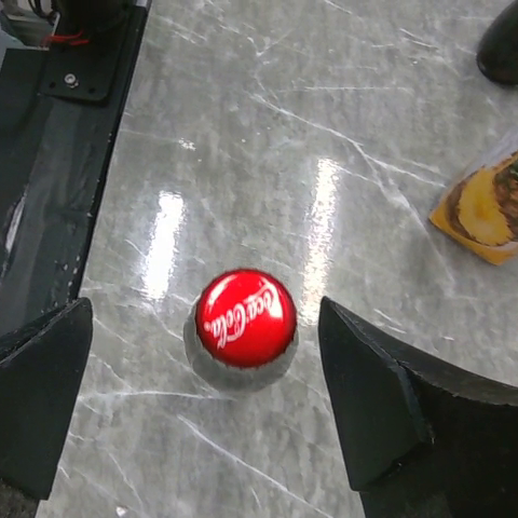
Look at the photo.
From the camera's view, which way, right or left, would the bottle near (517, 45) need to slide to meet the gripper?
Answer:
left
In pixel coordinates with the origin at the top-left and y increasing downward, which has the larger y value: the red cap near (246, 308) or the bottle near (517, 45)?
Answer:
the red cap
To approach the bottle near (517, 45) from the side facing the red cap near (246, 308), do I come in from the right or left, in the camera view?
Answer:
left
If this picture were rotated 90 degrees counterclockwise, which of the bottle near (517, 45) or the red cap near (246, 308) would be further left?
Answer:
the bottle
